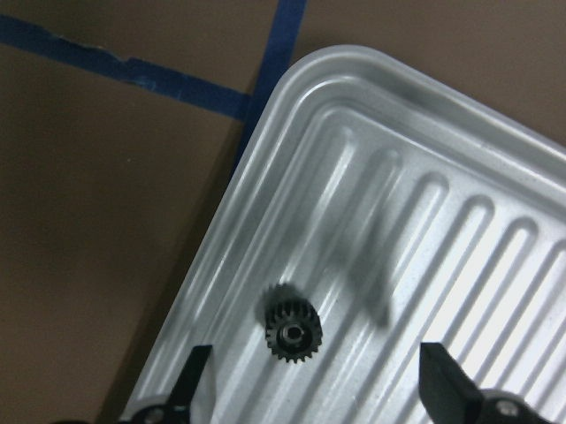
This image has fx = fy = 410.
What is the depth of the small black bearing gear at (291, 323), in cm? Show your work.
Actual size ≈ 2.3 cm
Opposite edges: (286, 300), (299, 359)
Size in pixels = sqrt((299 - 286)^2 + (359 - 300)^2) = 60 px
Distance from the camera = focal length * actual size / size in pixels = 410 * 2.3 / 60 = 15.7 cm
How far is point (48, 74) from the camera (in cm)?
15.4
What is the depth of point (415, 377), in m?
0.172
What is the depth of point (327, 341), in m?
0.169
